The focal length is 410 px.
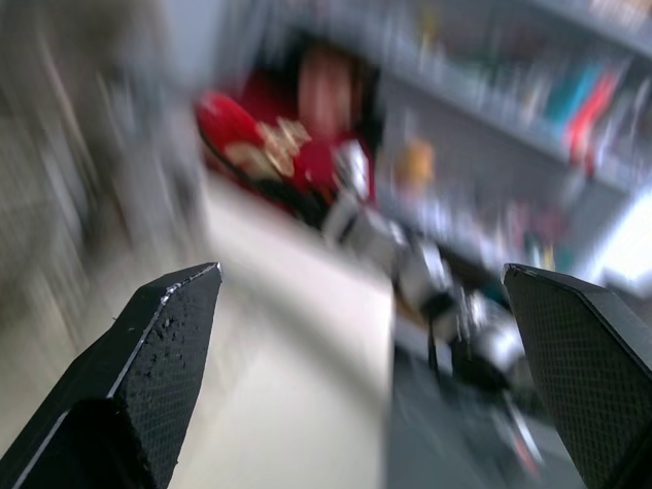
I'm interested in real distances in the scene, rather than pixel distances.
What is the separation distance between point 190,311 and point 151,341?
1.6 cm

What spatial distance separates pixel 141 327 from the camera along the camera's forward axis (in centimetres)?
6.5

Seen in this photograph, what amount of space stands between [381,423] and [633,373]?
43.8 cm

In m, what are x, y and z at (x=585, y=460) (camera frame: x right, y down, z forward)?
(0.046, 0.038, 0.071)

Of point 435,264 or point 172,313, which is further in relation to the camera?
point 435,264

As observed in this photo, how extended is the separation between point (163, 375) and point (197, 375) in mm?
16

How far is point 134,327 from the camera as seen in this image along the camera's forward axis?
0.07 m

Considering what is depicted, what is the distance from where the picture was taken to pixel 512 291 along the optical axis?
10.2 cm

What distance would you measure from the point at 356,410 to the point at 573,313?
42.5 cm

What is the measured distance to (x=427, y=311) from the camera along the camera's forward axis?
487mm

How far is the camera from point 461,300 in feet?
1.50

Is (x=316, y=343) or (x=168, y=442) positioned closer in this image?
(x=168, y=442)

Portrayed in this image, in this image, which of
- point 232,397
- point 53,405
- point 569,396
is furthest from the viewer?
point 232,397

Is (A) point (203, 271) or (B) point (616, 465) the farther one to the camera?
(A) point (203, 271)

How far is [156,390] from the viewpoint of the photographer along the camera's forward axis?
0.218 feet

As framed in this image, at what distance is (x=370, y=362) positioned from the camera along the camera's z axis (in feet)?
1.72

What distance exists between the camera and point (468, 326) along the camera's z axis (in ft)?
1.45

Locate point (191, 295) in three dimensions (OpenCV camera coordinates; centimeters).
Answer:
(-2.7, 1.0, 8.2)

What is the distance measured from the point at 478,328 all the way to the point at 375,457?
173 millimetres

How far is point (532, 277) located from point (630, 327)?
0.03 meters

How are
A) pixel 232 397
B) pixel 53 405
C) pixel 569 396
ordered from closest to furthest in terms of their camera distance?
1. pixel 53 405
2. pixel 569 396
3. pixel 232 397

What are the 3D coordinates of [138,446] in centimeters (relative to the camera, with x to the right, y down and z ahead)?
(-2.8, 3.0, 6.1)

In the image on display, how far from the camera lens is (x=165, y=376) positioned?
0.229 ft
